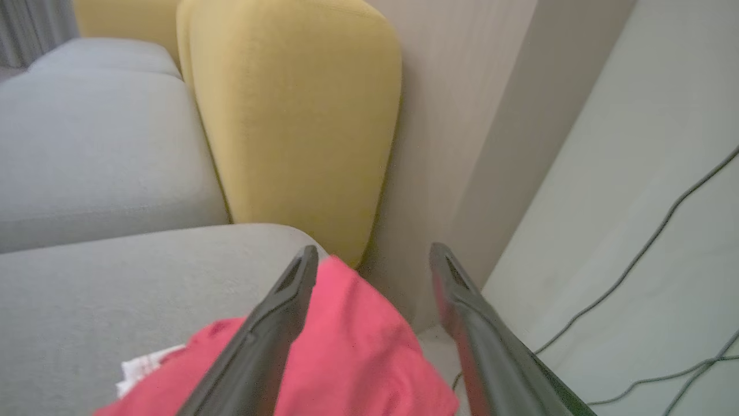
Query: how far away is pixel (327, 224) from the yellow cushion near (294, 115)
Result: Roughly 225mm.
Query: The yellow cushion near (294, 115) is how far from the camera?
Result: Roughly 448mm.
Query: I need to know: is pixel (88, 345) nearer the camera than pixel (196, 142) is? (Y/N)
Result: Y.
